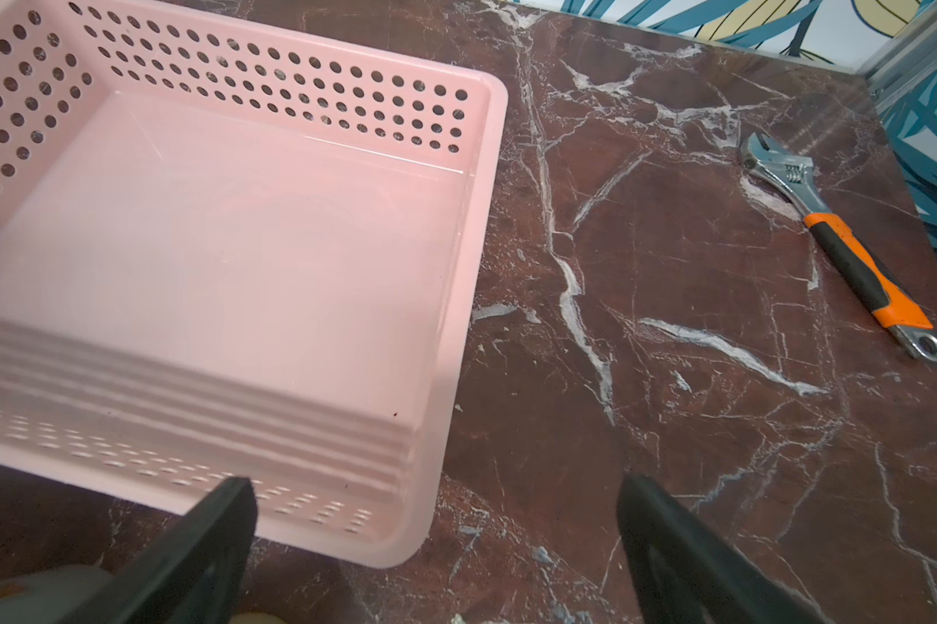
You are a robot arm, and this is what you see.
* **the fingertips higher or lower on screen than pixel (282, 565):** higher
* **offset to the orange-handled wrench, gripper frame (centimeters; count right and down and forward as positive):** [+28.9, -2.0, +28.0]
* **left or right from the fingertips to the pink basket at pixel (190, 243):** left
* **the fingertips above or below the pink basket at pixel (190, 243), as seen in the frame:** below
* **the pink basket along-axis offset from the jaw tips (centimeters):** 19.4
